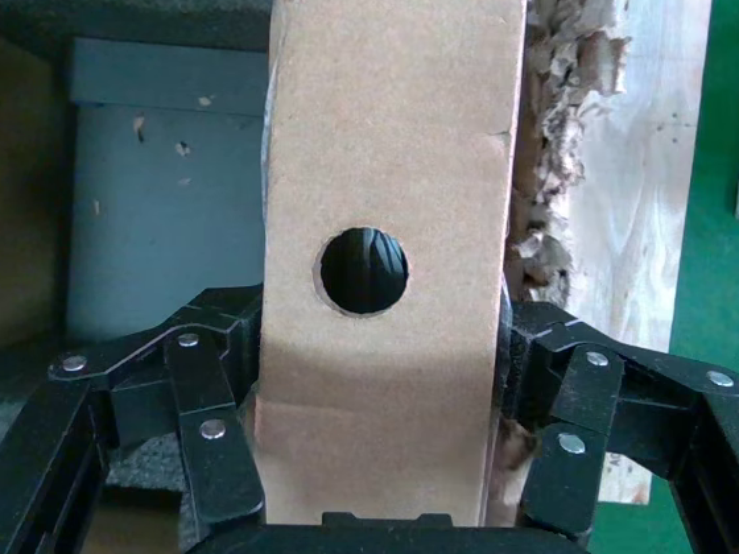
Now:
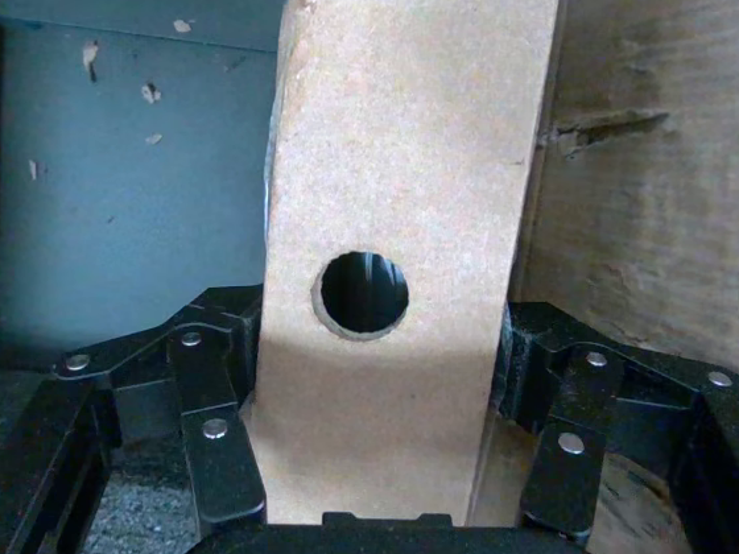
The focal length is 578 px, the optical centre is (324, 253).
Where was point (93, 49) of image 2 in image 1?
[140, 119]
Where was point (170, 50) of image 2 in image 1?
[197, 118]
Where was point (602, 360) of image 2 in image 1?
on the gripper
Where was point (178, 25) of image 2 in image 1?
[203, 100]
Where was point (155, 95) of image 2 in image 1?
[185, 150]
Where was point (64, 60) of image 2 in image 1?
[119, 127]
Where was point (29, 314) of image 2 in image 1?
[92, 316]
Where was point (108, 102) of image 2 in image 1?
[152, 156]
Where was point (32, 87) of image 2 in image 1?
[97, 147]
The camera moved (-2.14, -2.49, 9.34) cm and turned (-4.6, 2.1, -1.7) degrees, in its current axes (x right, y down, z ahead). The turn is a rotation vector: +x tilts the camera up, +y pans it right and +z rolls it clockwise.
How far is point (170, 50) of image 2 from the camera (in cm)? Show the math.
In image 1: (197, 118)
Lens distortion: small
Without the rotation = (197, 118) rotated by (4.6, -2.1, 1.7) degrees = (176, 62)
Parallax in y = 62 - 50 = 12 px
Pixels from centre = 62 - 253 = -191 px
Depth = (focal length · move down - pixels from centre · move ahead) / parallax = (578 · (-2.49) - (-191) · 9.34) / 12 = (-1439.22 - (-1783.94)) / 12 = 344.72 / 12 = 28.7 cm
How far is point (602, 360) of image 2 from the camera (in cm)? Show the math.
In image 1: it moves with the camera, so can't triangulate
Depth ≈ 11.0 cm
